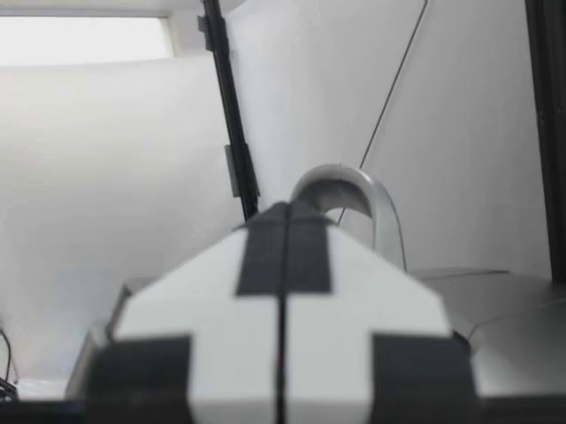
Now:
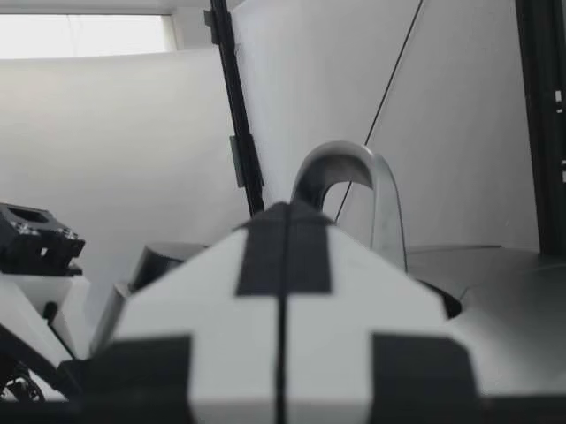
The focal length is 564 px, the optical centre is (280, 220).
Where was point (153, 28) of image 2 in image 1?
[152, 32]
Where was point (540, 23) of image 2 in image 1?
[553, 34]
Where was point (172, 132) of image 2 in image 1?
[165, 140]
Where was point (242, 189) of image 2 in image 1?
[238, 199]
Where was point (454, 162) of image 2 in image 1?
[458, 178]
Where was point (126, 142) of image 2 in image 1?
[118, 151]
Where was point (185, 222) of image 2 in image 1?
[178, 233]
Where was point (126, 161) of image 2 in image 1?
[117, 170]
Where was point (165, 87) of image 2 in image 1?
[158, 94]
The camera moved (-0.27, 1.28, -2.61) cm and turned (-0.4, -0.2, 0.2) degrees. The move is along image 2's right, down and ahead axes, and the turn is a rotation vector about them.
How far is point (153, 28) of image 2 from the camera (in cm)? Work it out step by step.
Same point in image 1: (152, 32)
Lens distortion: small
Without the rotation = (152, 32) rotated by (0.4, 0.2, -0.2) degrees = (153, 28)
Shift in x = 153 - 153 = 0 px, too small to triangulate
Depth by eye: about 282.2 cm
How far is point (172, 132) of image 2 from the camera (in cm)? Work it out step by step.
Same point in image 1: (165, 140)
Lens distortion: small
Without the rotation = (165, 140) rotated by (0.4, 0.2, -0.2) degrees = (167, 136)
Shift in x = 167 - 172 = -5 px, too small to triangulate
Depth by eye: about 88.8 cm
